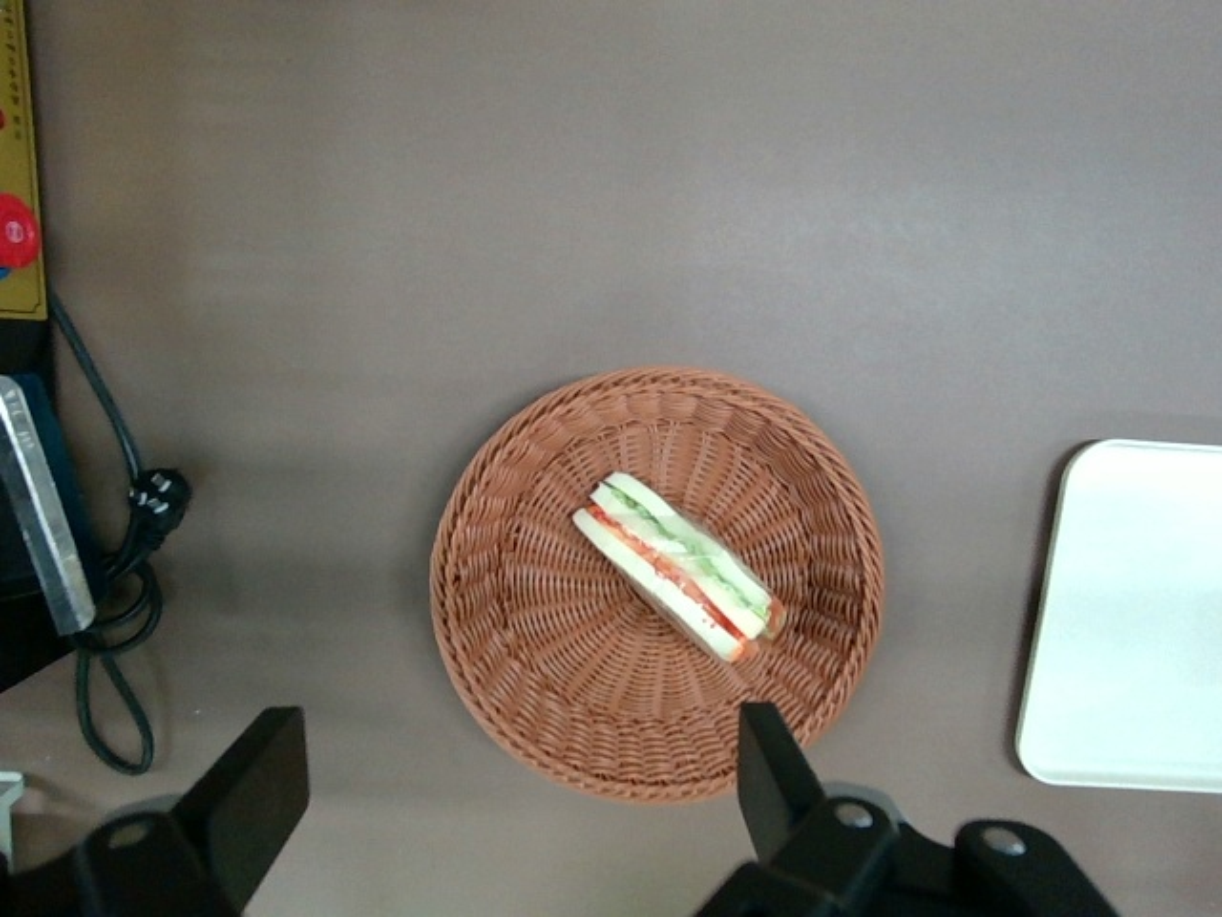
Roughly how long would you say the sandwich is? Tell me briefly.
Answer:
I make the sandwich about 13.8 cm.
In this image, is the sandwich narrower than 10 cm? True or false?
Answer:
true
What's the z-distance of the sandwich from the camera? Tell me briefly.
Answer:
43.8 cm, roughly.
Say the depth of the basket. Tell me briefly.
Answer:
It's roughly 52.9 cm from the lens.
The sandwich @ (676, 564) to the basket @ (566, 667), how far? Tell me briefly.
Answer:
14.4 cm
